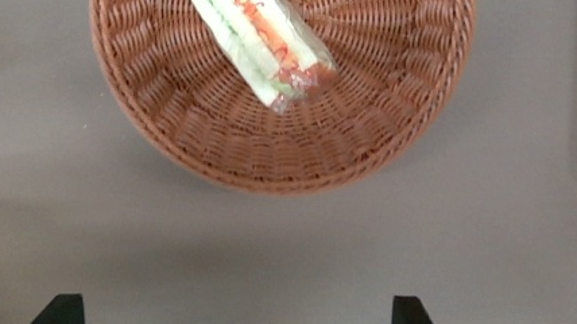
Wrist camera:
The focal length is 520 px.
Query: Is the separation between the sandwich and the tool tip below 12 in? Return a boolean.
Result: true
